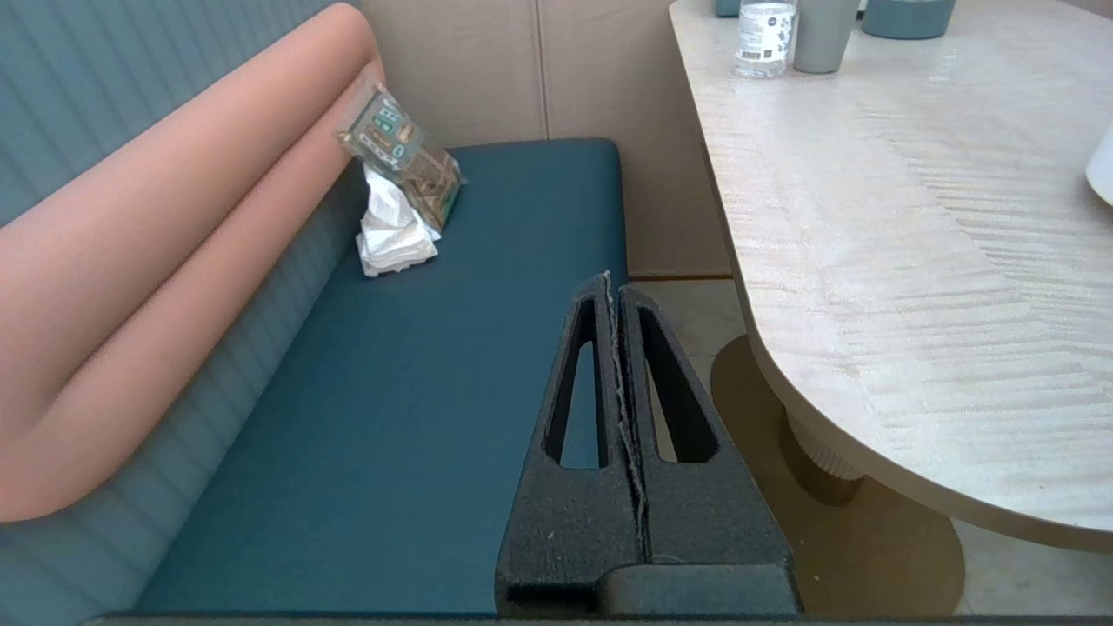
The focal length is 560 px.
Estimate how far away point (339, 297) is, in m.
1.002
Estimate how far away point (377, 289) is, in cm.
100.6
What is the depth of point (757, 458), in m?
1.163
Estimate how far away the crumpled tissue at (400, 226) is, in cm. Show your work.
Physical size ~ 13.8 cm
Opposite edges: (361, 221), (431, 230)
Size in the image = sqrt((431 - 361)**2 + (230 - 221)**2) = 71 px
Distance = focal length * physical size / size in the image = 560 * 13.8 / 71 = 108.8 cm
